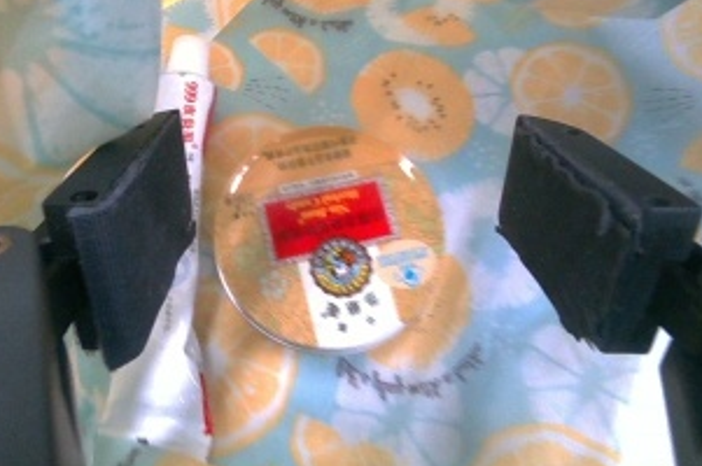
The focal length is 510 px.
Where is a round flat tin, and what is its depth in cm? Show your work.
Position in the image: (327, 252)
Opposite edges: (215, 239), (441, 239)
Apparent span = 441 − 215 = 226 px
Actual span ≈ 6.8 cm
Depth = focal length × actual span ÷ apparent span = 510 × 6.8 ÷ 226 = 15.3 cm
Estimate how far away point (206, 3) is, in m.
0.197
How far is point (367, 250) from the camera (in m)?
0.151
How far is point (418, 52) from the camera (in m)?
0.205
